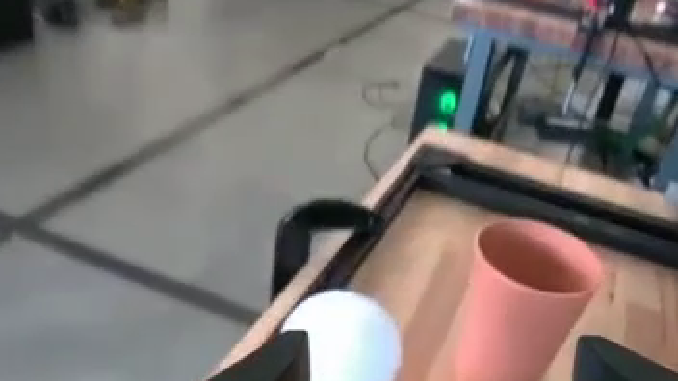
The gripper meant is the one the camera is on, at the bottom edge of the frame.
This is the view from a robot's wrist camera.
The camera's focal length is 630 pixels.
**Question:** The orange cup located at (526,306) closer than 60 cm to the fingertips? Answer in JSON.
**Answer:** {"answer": true}

